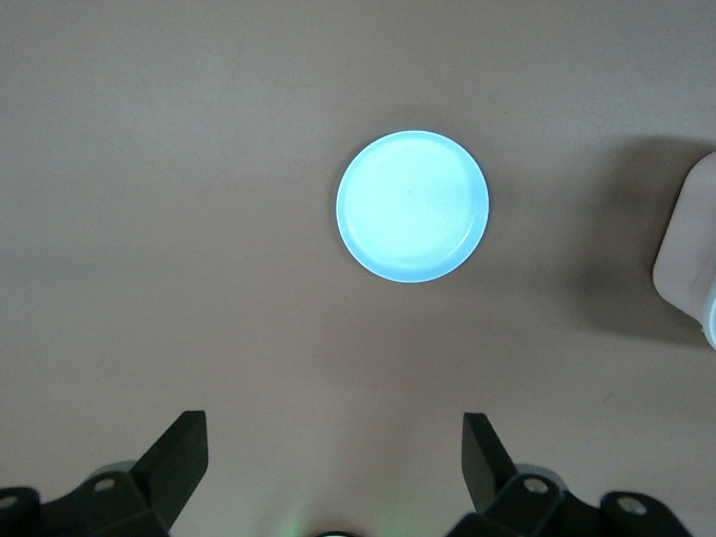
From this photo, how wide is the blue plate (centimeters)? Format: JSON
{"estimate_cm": 18}

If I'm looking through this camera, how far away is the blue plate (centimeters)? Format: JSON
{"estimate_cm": 54}

